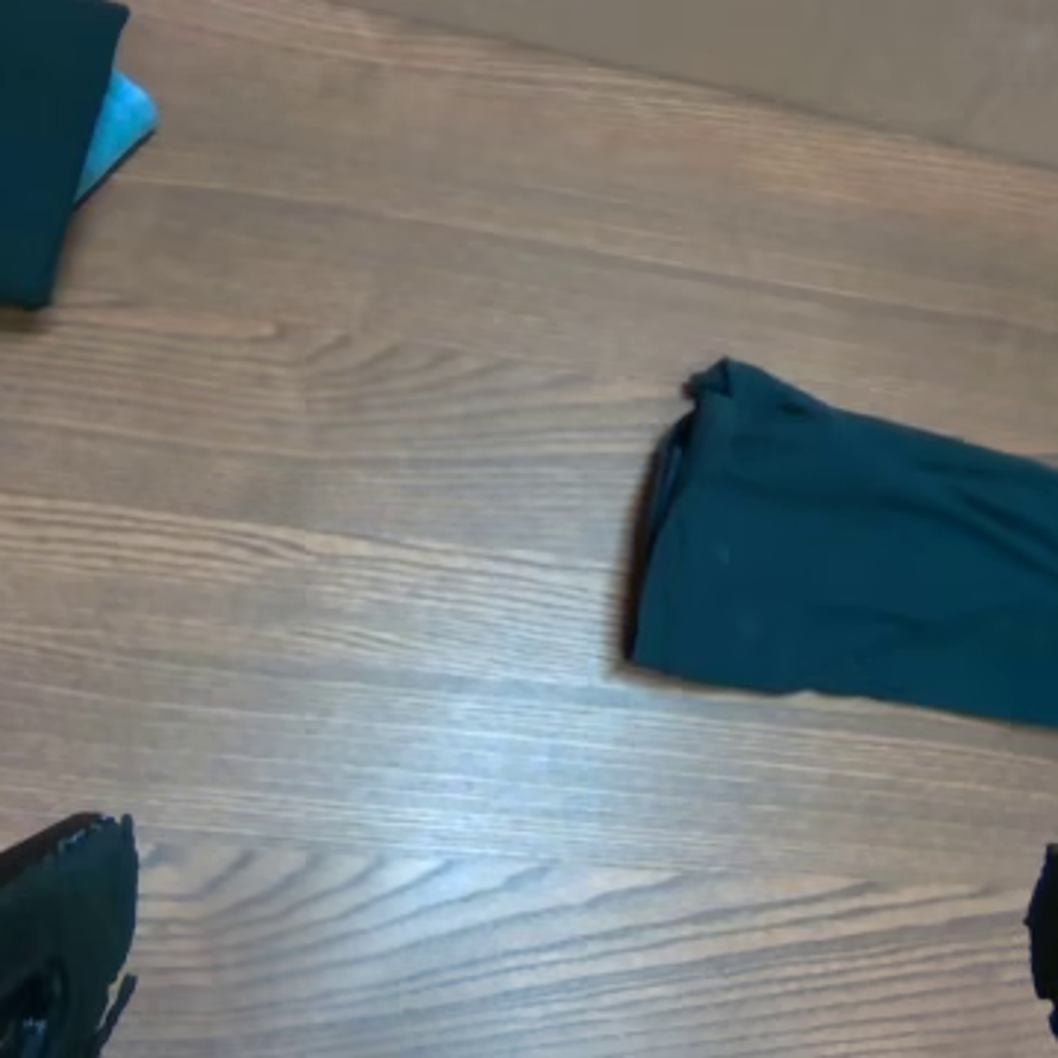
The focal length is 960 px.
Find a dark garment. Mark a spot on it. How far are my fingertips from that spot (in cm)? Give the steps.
Where the fingertips would meet: at (581, 869), depth ≈ 9.5 cm
Dark garment: at (871, 556), depth ≈ 56.5 cm
Forward = object depth - fingertip depth = 56.5 - 9.5 = 47.0 cm
Right of the fingertips ≈ 16.6 cm
Down from the fingertips ≈ -1.9 cm
Total distance = sqrt(forward^2 + right^2 + down^2) = sqrt(47.0^2 + 16.6^2 + (-1.9)^2) = 49.9 cm
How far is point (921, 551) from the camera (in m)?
0.574
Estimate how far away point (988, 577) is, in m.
0.581
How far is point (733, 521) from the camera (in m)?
0.544
